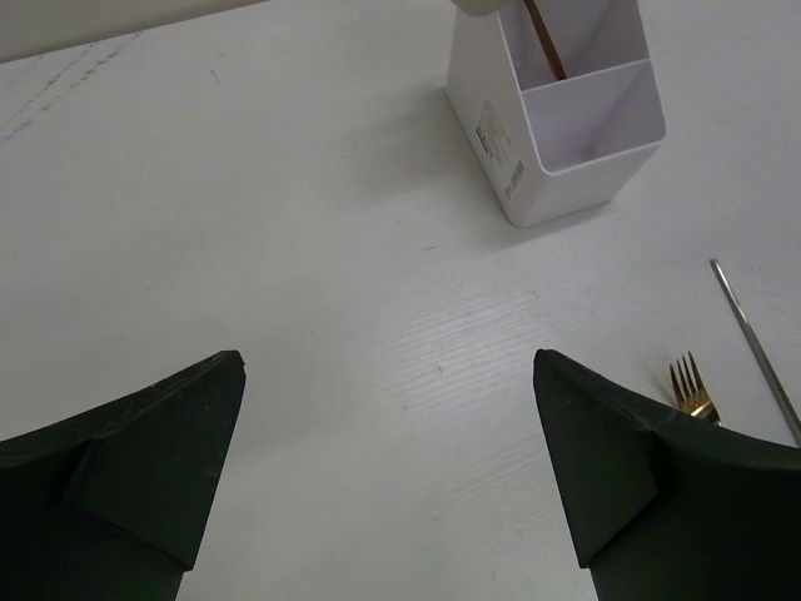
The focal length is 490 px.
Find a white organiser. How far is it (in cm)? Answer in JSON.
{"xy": [557, 144], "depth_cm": 35.4}
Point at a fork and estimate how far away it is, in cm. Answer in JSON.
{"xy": [693, 401], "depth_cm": 32.3}
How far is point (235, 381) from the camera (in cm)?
14.6
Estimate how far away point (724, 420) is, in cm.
32.3
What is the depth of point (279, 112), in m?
0.385
